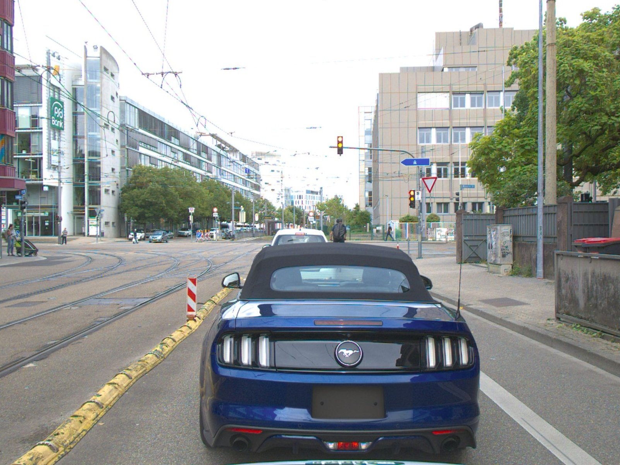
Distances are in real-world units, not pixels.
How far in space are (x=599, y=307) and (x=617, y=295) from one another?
1.54 feet

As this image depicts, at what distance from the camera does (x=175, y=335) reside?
858 cm

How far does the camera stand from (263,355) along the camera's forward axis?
3.58 meters

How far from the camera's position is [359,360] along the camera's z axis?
354 centimetres

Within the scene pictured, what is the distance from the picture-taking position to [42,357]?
7.42 metres

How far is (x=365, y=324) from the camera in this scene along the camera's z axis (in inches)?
142

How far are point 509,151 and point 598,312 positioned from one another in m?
20.2

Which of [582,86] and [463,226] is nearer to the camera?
[463,226]

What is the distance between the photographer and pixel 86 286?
659 inches

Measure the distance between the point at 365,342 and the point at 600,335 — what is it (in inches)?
230

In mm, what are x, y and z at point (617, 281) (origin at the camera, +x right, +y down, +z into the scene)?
(3929, 597, 7935)

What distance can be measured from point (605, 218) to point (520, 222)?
330cm

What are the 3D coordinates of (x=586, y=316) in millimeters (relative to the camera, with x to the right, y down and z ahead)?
(3897, 1132, 8746)

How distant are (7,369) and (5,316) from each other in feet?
16.0

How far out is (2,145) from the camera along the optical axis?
31928 mm

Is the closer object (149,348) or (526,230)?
(149,348)

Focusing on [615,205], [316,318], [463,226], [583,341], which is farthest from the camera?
[463,226]

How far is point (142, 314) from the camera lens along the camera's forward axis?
1117 centimetres

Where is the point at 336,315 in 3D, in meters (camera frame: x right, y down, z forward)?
(0.15, 0.47, 3.72)

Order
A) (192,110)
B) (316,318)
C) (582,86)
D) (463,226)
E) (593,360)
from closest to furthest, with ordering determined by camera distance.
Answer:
(316,318), (593,360), (192,110), (463,226), (582,86)

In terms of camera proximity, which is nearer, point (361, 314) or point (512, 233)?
point (361, 314)

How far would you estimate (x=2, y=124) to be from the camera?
3173cm

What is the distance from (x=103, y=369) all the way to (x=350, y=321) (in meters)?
4.27
